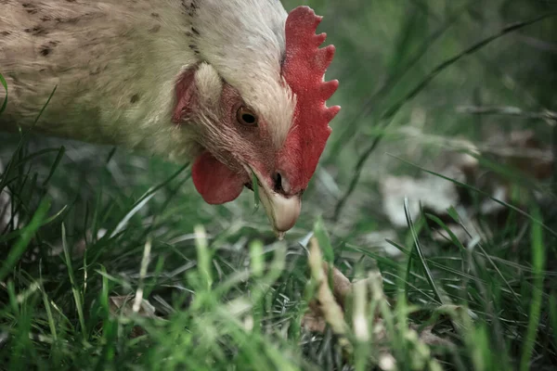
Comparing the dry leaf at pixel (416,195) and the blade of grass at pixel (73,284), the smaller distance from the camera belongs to the blade of grass.
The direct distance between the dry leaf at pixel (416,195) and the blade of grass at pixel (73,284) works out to 23.4 centimeters.
